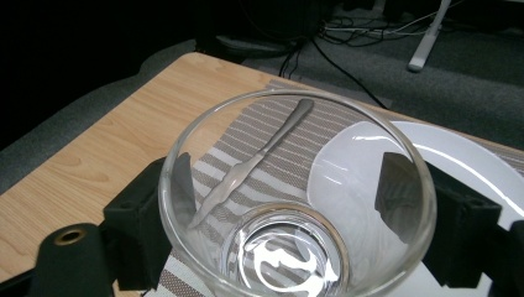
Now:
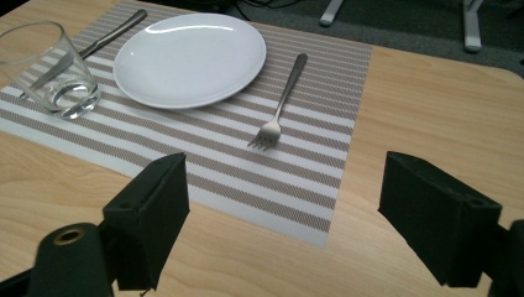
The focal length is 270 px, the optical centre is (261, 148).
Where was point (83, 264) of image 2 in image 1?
on the gripper
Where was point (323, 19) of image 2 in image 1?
[411, 63]
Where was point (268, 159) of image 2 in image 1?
out of view
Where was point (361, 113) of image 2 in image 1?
out of view
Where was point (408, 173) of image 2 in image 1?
on the gripper
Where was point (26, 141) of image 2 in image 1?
out of view
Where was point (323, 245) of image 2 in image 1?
out of view
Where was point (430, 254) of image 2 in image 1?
on the gripper
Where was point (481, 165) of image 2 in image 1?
out of view
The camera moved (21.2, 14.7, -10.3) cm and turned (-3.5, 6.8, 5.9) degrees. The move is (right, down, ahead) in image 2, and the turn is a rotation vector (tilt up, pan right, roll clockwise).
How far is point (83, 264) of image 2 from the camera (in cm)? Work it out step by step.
Match in image 1: it moves with the camera, so can't triangulate
Estimated depth ≈ 5.1 cm
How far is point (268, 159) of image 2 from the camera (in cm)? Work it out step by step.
Match in image 1: out of view, so can't triangulate
Estimated depth ≈ 28.0 cm
